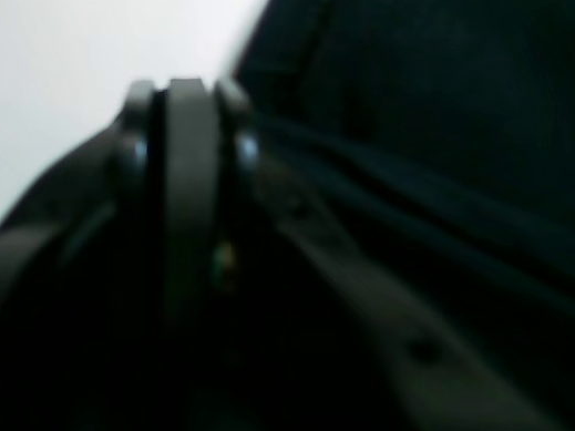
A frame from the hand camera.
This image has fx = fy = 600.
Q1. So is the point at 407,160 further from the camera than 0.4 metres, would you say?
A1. no

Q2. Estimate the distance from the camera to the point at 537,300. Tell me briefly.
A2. Depth: 0.159 metres.

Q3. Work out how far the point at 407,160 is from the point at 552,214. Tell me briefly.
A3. Roughly 0.039 metres in a straight line.

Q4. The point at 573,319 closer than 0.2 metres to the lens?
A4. yes

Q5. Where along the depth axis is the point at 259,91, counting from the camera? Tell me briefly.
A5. Looks like 0.155 metres.

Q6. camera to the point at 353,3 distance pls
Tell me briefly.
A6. Depth: 0.160 metres.

